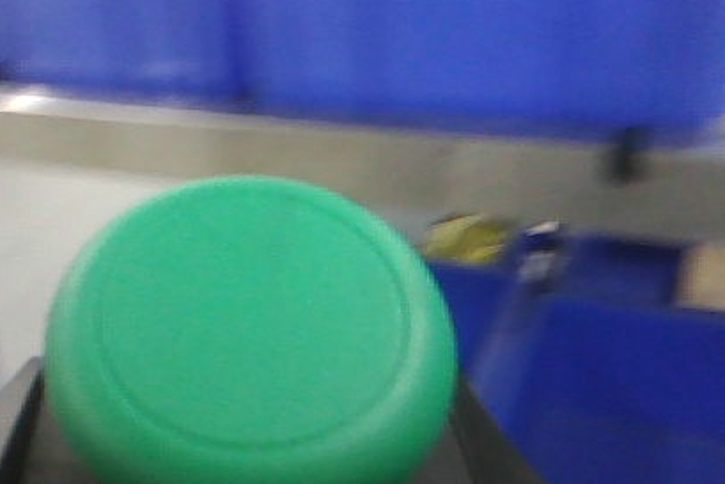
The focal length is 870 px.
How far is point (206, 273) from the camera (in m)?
0.082
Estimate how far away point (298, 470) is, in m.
0.070
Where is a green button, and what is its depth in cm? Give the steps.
Position in the image: (250, 371)
Edge pixels: (46, 359), (454, 359)
Size in pixels = 454 − 46 = 408 px
Physical size ≈ 3.7 cm
Distance = focal length × physical size / size in pixels = 870 × 3.7 / 408 = 7.9 cm
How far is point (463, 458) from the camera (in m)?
0.088
